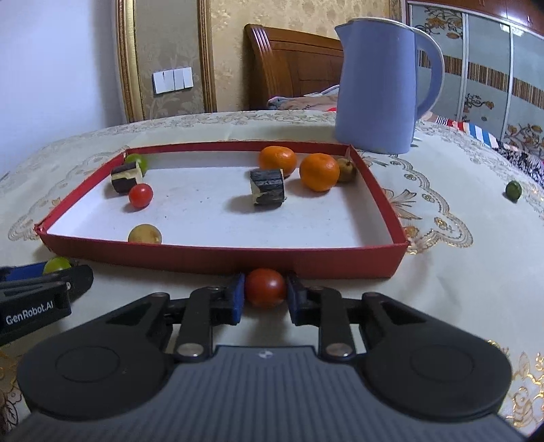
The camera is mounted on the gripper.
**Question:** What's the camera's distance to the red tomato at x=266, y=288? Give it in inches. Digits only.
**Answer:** 5.1

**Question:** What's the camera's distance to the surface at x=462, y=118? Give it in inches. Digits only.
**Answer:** 93.9

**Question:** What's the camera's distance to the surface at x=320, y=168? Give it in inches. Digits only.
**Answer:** 10.0

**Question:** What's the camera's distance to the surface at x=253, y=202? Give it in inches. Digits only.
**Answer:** 10.1

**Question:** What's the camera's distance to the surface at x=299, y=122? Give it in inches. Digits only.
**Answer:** 20.8

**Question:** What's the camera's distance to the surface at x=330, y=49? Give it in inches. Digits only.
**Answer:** 54.9

